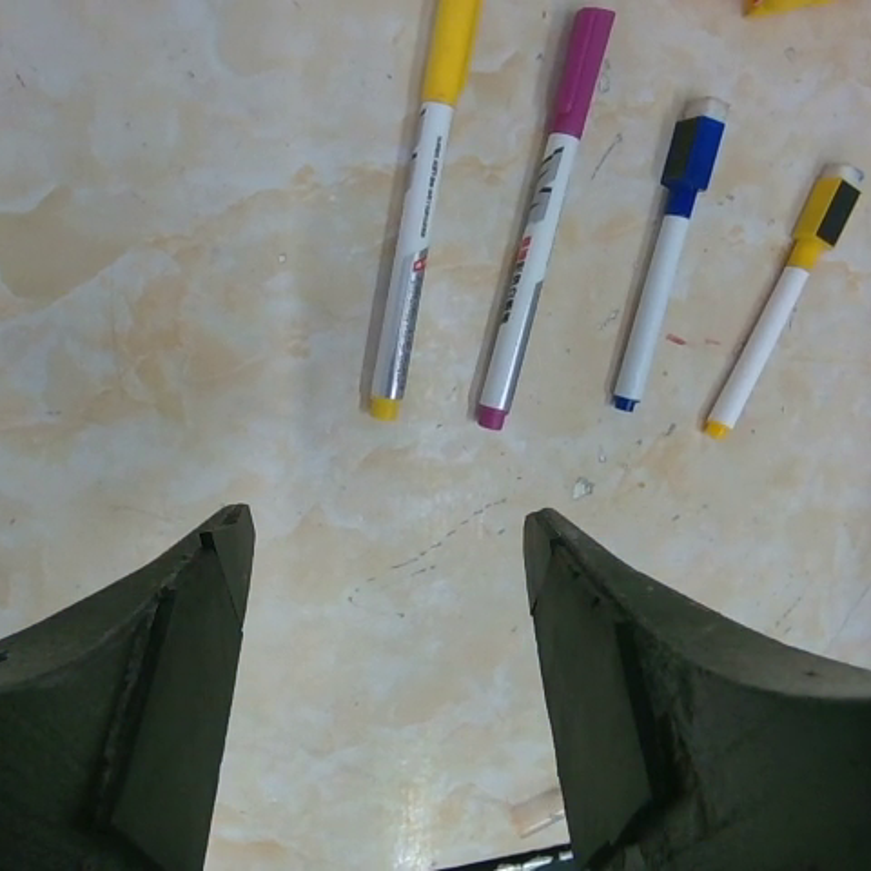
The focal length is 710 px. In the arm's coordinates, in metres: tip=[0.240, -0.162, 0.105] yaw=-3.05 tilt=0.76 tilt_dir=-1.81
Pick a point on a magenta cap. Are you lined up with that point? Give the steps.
Magenta cap: at (583, 64)
Spot straight below the gripper: (313, 451)
Gap right in the picture ~ 0.087 m
Gap up in the picture ~ 0.124 m
Picture right, in the arm's axes = (cos(yaw), sin(yaw)) = (cos(-3.05), sin(-3.05)) = (-0.996, -0.091)
Picture up, in the arm's axes = (-sin(yaw), cos(yaw)) = (0.091, -0.996)
Move = gap right * picture right + gap up * picture up = 0.087 * (-0.996, -0.091) + 0.124 * (0.091, -0.996) = (-0.075, -0.131) m
New position = tip + move = (0.240, -0.162) + (-0.075, -0.131) = (0.165, -0.293) m
Distance to move = sqrt((-0.075)**2 + (-0.131)**2) = 0.151 m
Lined up (within 0.02 m)? 0.151 >= 0.02, so no
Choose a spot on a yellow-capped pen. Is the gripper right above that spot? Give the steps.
Yellow-capped pen: at (414, 218)
Spot straight below the gripper: (313, 451)
Gap right in the picture ~ 0.031 m
Gap up in the picture ~ 0.074 m
Picture right, in the arm's axes = (cos(yaw), sin(yaw)) = (cos(-3.05), sin(-3.05)) = (-0.996, -0.091)
Picture up, in the arm's axes = (-sin(yaw), cos(yaw)) = (0.091, -0.996)
Move = gap right * picture right + gap up * picture up = 0.031 * (-0.996, -0.091) + 0.074 * (0.091, -0.996) = (-0.024, -0.077) m
New position = tip + move = (0.240, -0.162) + (-0.024, -0.077) = (0.216, -0.239) m
Distance to move = sqrt((-0.024)**2 + (-0.077)**2) = 0.081 m
Lined up (within 0.02 m)? 0.081 >= 0.02, so no
